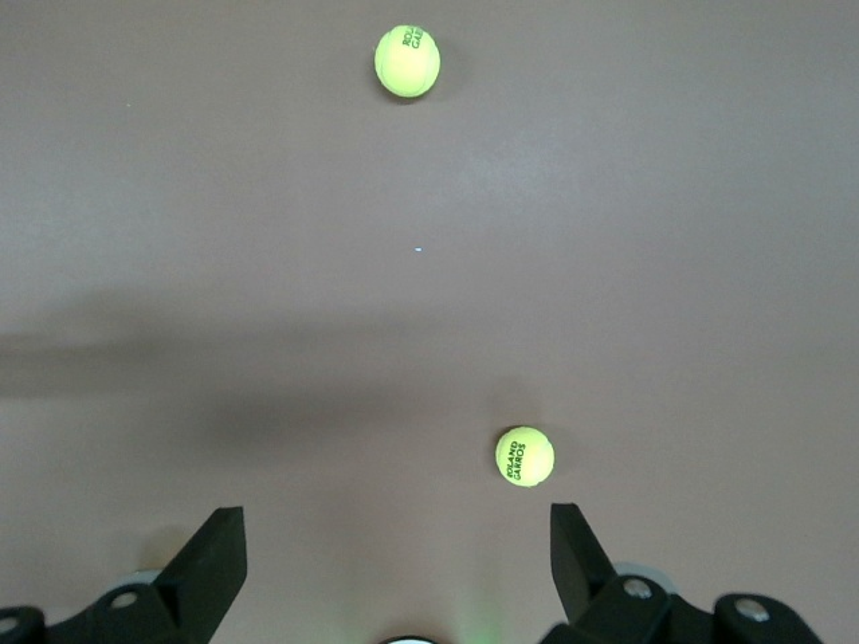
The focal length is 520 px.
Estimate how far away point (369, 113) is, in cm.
58.4
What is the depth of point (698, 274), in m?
0.61
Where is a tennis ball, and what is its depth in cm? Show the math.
Pixel: (407, 52)
Edges: (375, 61), (439, 61)
Span in pixels = 439 - 375 = 64 px
Real span ≈ 6.7 cm
Depth = focal length · real span / span in pixels = 520 · 6.7 / 64 = 54.4 cm
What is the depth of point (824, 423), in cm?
64.8
